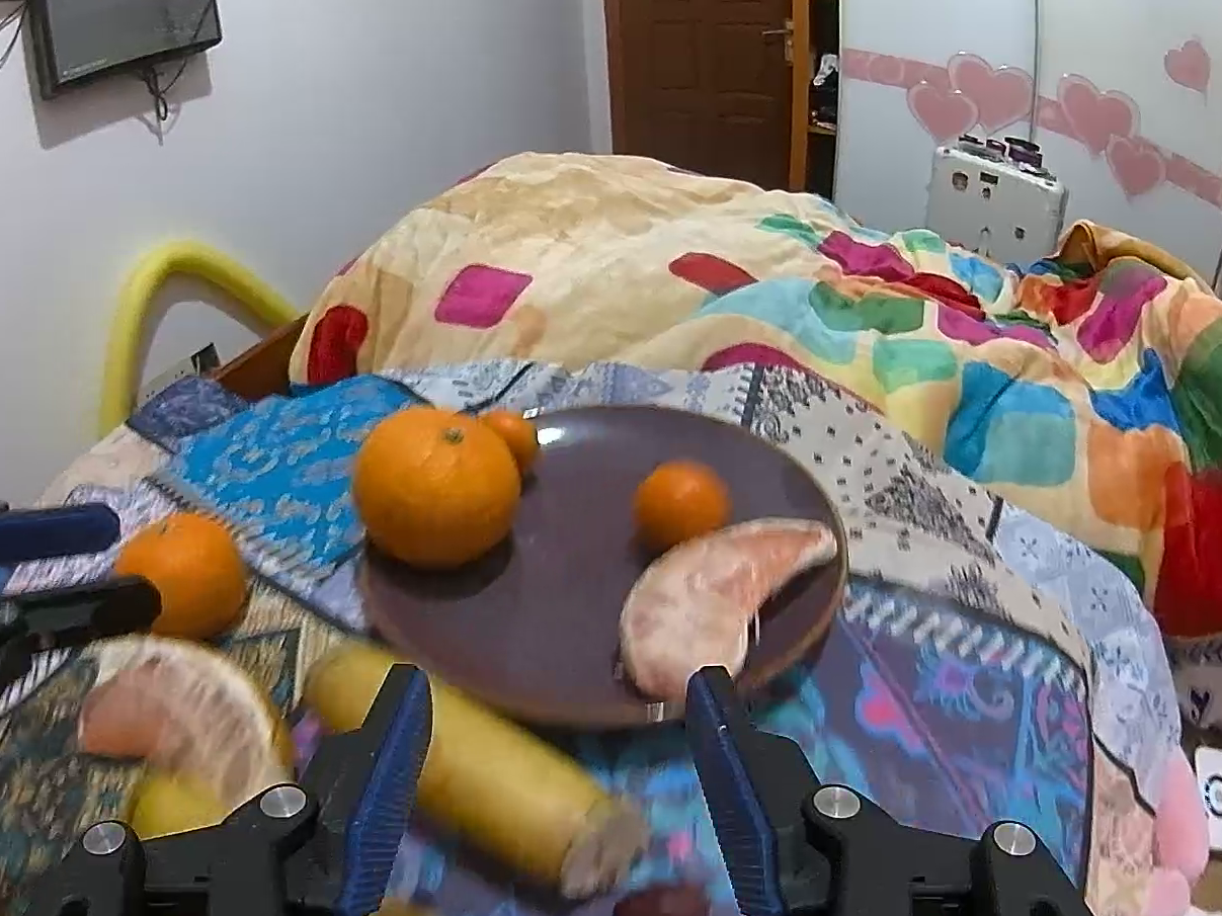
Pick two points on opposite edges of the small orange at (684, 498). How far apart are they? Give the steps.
Real span: about 3.7 cm
Edge pixels: (635, 518), (724, 483)
Span in pixels = sqrt((724 - 635)^2 + (518 - 483)^2) = 96 px
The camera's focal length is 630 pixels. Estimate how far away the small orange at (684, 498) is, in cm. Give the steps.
Depth = focal length * real span / span in pixels = 630 * 3.7 / 96 = 24.3 cm
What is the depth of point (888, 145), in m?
1.396
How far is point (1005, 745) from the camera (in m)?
0.169
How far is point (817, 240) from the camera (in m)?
0.726
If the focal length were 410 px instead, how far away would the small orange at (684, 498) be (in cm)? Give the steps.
Depth = focal length * real span / span in pixels = 410 * 3.7 / 96 = 15.8 cm
